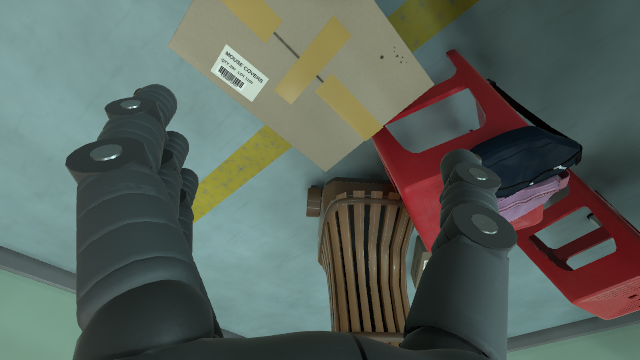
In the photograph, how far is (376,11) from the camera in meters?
0.42

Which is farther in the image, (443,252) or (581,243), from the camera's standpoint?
(581,243)

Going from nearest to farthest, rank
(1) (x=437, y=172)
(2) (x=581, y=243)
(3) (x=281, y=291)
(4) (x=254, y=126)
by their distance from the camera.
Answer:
(1) (x=437, y=172)
(4) (x=254, y=126)
(2) (x=581, y=243)
(3) (x=281, y=291)

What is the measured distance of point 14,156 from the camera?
41.34 inches

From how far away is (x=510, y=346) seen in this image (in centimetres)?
225.7

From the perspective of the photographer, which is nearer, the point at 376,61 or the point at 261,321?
the point at 376,61

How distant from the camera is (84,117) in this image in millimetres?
945

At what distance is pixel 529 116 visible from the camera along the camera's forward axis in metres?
0.57

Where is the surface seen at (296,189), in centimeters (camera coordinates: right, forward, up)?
(-10.8, 117.4, -4.4)

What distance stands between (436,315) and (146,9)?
3.309 feet

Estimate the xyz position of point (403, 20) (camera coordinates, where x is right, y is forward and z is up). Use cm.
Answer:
(24.9, 75.9, 47.6)

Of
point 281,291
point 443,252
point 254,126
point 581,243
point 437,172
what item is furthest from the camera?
point 281,291

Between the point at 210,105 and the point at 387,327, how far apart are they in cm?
93.8

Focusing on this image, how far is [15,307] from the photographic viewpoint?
53.34 inches

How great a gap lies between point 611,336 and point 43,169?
3.72 metres

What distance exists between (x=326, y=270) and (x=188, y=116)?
0.78 metres

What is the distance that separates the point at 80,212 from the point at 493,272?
0.342 ft

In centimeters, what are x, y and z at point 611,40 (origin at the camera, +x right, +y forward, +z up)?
(91.3, 79.7, 43.7)

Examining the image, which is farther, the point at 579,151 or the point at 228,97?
the point at 228,97

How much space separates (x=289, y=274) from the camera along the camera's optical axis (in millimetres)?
1621

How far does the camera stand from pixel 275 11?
417 mm

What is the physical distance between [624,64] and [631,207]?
2.816 feet

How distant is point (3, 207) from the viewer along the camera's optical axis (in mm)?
1232
